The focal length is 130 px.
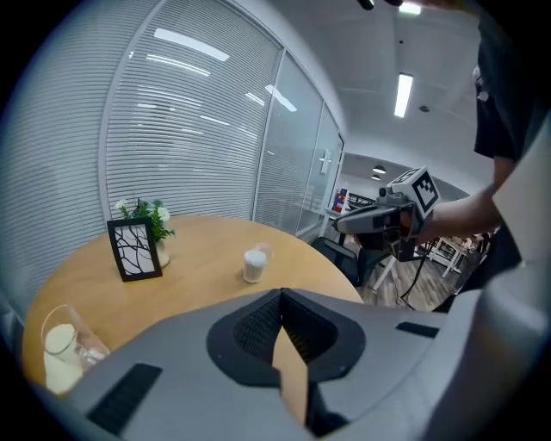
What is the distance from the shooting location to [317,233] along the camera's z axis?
10.420ft

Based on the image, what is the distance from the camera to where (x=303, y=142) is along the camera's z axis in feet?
5.198

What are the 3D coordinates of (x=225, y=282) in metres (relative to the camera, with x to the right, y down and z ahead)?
(-0.135, 0.160, 0.308)

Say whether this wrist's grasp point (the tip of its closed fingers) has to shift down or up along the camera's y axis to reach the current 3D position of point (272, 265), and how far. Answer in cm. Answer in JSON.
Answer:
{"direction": "down", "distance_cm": 9.2}

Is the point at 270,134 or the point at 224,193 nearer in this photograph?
the point at 224,193

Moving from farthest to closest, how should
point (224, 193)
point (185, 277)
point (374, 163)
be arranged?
1. point (374, 163)
2. point (224, 193)
3. point (185, 277)

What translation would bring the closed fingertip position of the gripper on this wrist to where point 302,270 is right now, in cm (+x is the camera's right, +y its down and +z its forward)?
(7.5, 10.9, 29.9)

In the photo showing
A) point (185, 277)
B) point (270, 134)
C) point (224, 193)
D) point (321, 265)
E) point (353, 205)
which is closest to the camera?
point (185, 277)

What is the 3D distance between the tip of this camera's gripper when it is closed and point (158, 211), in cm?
31.6

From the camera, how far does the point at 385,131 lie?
2.480m

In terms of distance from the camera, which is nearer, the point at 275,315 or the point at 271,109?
the point at 275,315

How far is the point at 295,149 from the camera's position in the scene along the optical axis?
4.918ft

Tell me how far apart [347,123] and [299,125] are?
2.577 m

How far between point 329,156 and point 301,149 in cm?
125.6

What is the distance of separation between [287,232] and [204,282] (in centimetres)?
186.5

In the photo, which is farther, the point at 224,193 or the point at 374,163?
the point at 374,163

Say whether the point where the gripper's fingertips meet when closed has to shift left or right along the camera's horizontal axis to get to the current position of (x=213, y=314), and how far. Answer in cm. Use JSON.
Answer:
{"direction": "left", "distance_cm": 4.5}

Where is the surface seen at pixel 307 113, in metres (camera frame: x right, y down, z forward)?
(0.402, -1.438, 1.411)

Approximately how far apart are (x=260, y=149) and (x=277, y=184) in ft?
1.548

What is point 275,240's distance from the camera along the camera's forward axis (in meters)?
0.574

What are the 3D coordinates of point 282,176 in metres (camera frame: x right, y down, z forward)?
(0.062, -0.532, 1.484)

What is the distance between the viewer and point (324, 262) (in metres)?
0.469

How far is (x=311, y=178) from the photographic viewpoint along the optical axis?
213.6cm

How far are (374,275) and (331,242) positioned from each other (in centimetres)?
141.2

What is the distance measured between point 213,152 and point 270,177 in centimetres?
66.8

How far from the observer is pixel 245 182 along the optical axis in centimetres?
110.0

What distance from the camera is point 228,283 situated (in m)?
0.304
